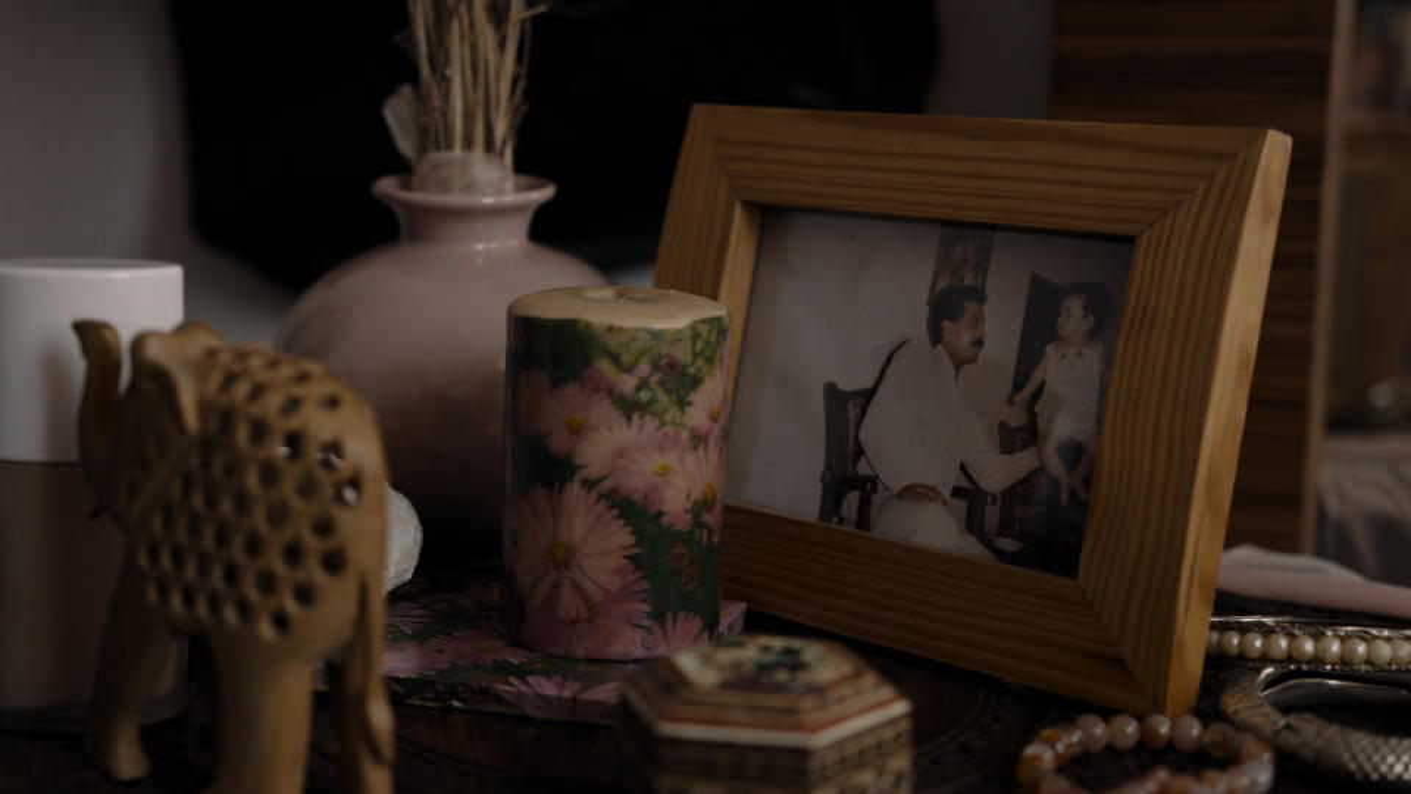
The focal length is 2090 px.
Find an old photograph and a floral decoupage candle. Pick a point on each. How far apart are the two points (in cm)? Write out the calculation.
Old photograph: pixel (928, 380), depth ~ 70.9 cm
Floral decoupage candle: pixel (615, 469), depth ~ 66.6 cm
Gap across the image ~ 10.8 cm
Depth gap = 70.9 - 66.6 = 4.3 cm
Distance = sqrt(gap across the image**2 + depth gap**2) = sqrt(10.8**2 + 4.3**2) = 11.6 cm
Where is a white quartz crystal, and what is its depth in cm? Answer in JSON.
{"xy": [400, 541], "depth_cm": 70.8}
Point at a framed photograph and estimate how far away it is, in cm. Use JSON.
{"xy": [982, 380], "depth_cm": 69.6}
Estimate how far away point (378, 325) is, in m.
0.780
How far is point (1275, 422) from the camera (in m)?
0.975
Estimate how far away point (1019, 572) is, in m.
0.677
